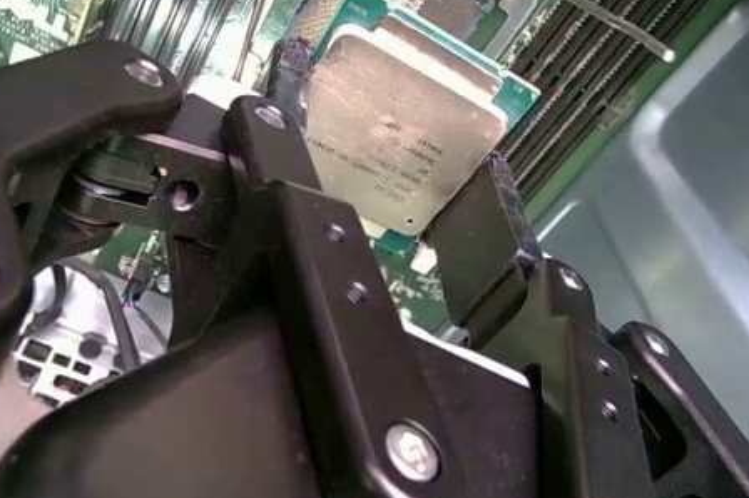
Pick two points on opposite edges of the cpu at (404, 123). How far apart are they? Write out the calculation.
Real span ≈ 4.3 cm
Opposite edges: (315, 66), (475, 169)
Apparent span = √((475 − 315)² + (169 − 66)²) = 190 px
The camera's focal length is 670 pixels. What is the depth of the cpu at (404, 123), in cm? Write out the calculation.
Depth = focal length × real span / apparent span = 670 × 4.3 / 190 = 15.2 cm
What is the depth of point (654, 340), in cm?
12.7
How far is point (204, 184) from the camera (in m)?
0.11
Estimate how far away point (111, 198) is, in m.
0.10
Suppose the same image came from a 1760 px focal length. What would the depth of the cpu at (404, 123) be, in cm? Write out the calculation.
Depth = focal length × real span / apparent span = 1760 × 4.3 / 190 = 39.8 cm
